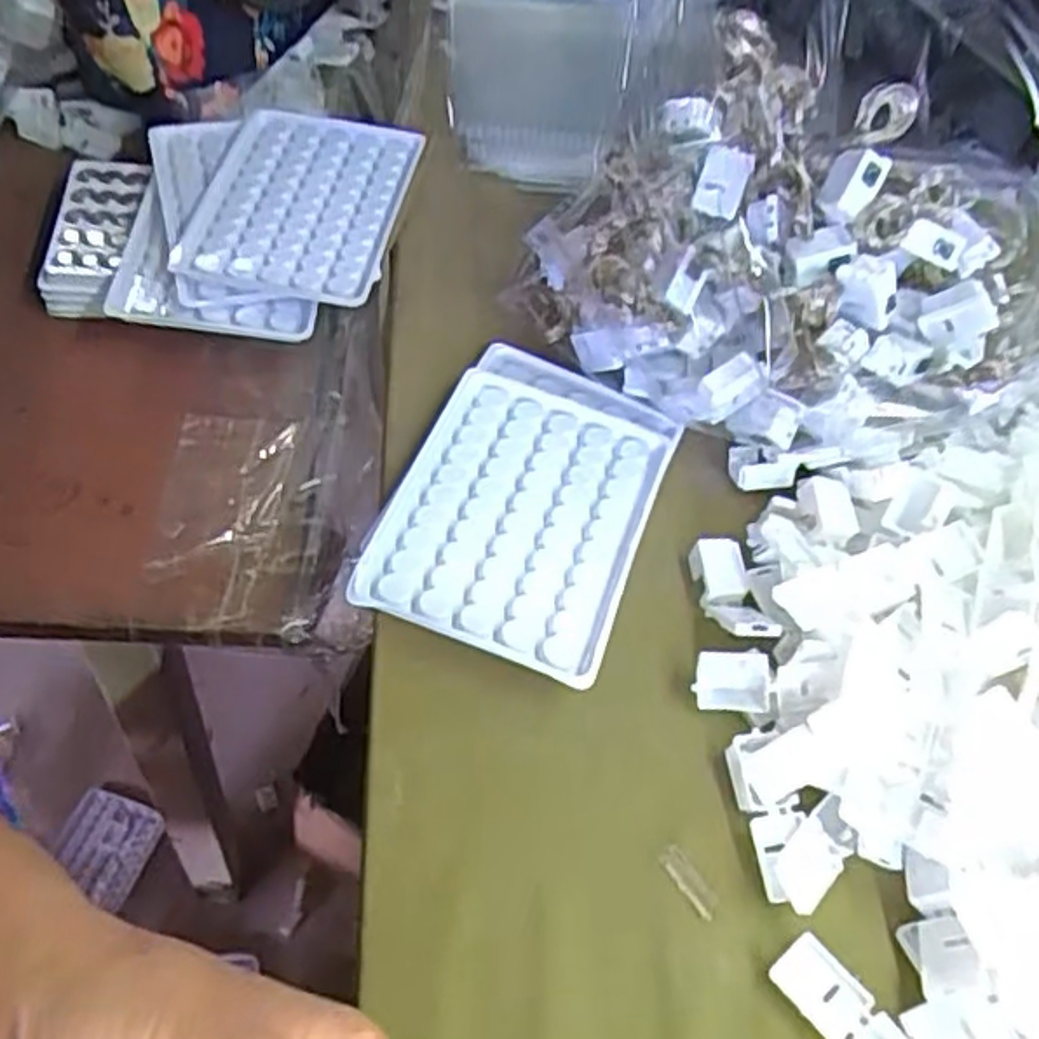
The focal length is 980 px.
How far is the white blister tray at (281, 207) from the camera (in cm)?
48.3
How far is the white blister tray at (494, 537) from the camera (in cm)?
38.5
